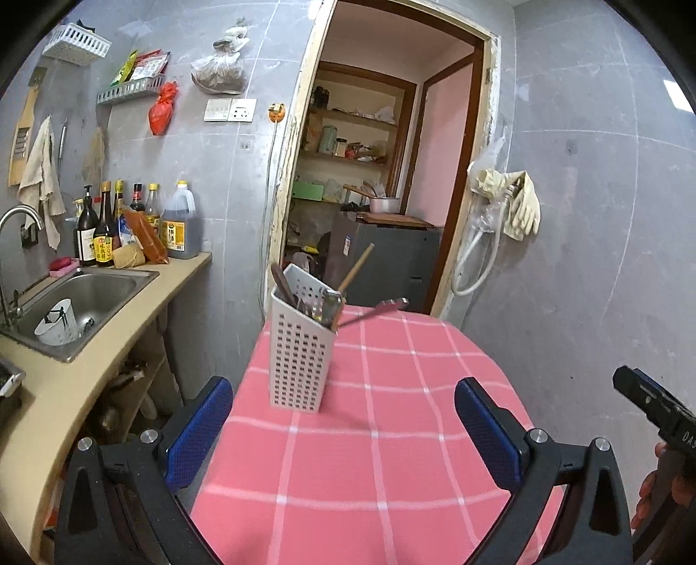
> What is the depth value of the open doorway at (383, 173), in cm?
205.7 cm
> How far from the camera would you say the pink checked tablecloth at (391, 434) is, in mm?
323 mm
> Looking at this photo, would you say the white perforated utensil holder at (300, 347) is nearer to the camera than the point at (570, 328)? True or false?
True
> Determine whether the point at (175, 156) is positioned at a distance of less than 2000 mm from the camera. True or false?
True
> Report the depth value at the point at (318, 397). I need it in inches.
13.0 in
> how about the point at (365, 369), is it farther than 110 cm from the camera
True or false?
False
